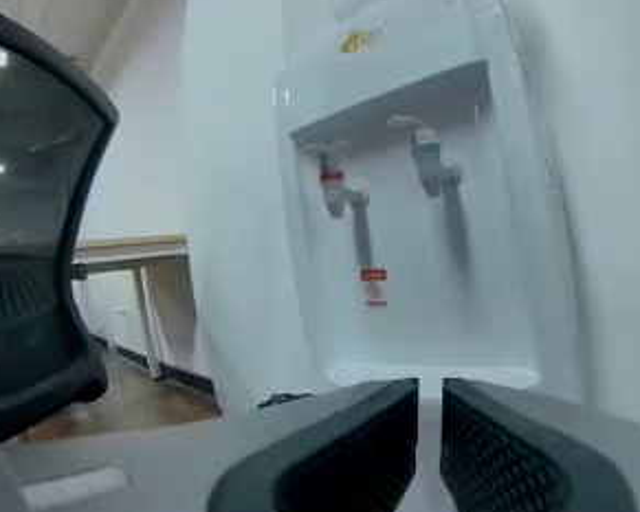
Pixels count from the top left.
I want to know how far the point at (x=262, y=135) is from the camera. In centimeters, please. About 72.8cm from the camera.
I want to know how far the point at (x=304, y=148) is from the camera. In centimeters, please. About 38.6cm from the camera.
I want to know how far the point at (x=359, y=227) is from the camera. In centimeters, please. About 36.8cm from the camera.
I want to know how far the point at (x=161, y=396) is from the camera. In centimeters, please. About 177.3cm from the camera.
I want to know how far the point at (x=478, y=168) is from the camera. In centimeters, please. About 26.5cm from the camera.
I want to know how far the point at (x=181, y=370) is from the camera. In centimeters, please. About 183.1cm from the camera.
